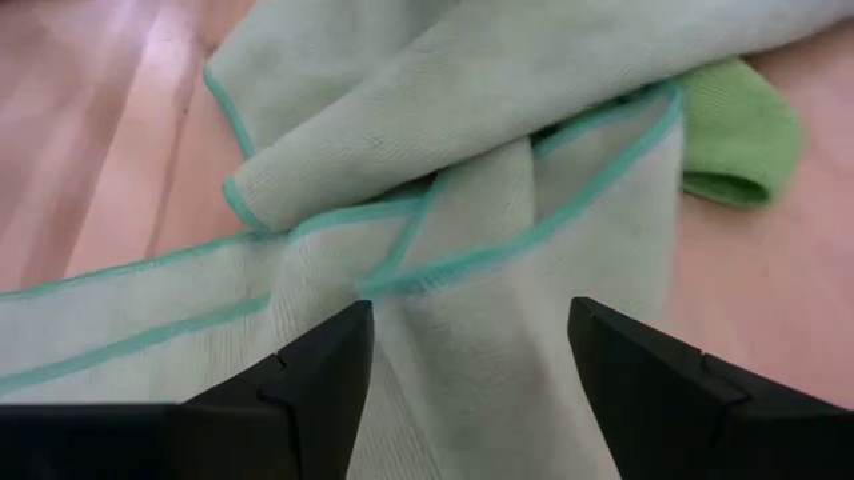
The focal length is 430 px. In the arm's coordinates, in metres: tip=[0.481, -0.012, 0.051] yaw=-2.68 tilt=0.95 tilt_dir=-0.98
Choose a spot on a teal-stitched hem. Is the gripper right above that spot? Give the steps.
Teal-stitched hem: at (232, 195)
Going straight down, the gripper lands at: (478, 354)
Offset right in the image ≈ -0.099 m
Offset up in the image ≈ 0.072 m
Image right, in the arm's axes = (cos(yaw), sin(yaw)) = (cos(-2.68), sin(-2.68)) = (-0.895, -0.445)
Image up, in the arm's axes = (-sin(yaw), cos(yaw)) = (0.445, -0.895)
Move = offset right × image right + offset up × image up = -0.099 × (-0.895, -0.445) + 0.072 × (0.445, -0.895) = (0.121, -0.020) m
New position = tip + move = (0.481, -0.012) + (0.121, -0.020) = (0.602, -0.032) m
Length of the move = √(0.121² + (-0.020)²) = 0.123 m
Lined up (within 0.02 m)? 0.123 ≥ 0.02, so no
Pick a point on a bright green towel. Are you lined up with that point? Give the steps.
Bright green towel: at (742, 132)
Going straight down, the gripper lands at: (478, 354)
Offset right in the image ≈ 0.111 m
Offset up in the image ≈ 0.089 m
Image right, in the arm's axes = (cos(yaw), sin(yaw)) = (cos(-2.68), sin(-2.68)) = (-0.895, -0.445)
Image up, in the arm's axes = (-sin(yaw), cos(yaw)) = (0.445, -0.895)
Move = offset right × image right + offset up × image up = 0.111 × (-0.895, -0.445) + 0.089 × (0.445, -0.895) = (-0.060, -0.129) m
New position = tip + move = (0.481, -0.012) + (-0.060, -0.129) = (0.421, -0.141) m
Length of the move = √((-0.060)² + (-0.129)²) = 0.142 m
Lined up (within 0.02 m)? 0.142 ≥ 0.02, so no
